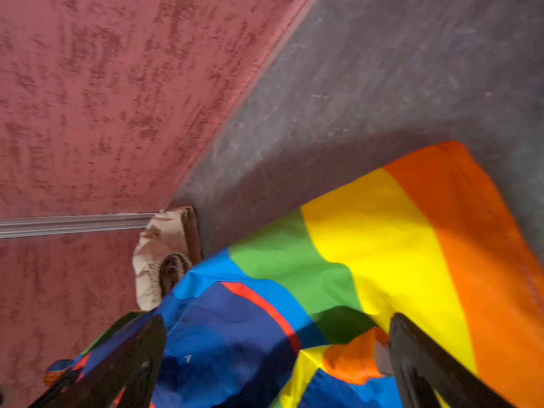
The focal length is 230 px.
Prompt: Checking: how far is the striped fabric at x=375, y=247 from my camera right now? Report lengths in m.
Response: 0.154 meters from the camera.

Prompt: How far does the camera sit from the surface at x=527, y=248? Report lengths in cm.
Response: It's roughly 13.4 centimeters from the lens.

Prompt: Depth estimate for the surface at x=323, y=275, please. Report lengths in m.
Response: Roughly 0.185 meters.

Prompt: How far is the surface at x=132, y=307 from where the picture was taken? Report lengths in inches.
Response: It's about 26.6 inches away.

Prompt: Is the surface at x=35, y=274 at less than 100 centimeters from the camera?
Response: yes

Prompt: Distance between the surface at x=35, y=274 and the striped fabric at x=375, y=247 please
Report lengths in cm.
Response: roughly 79.6 centimeters

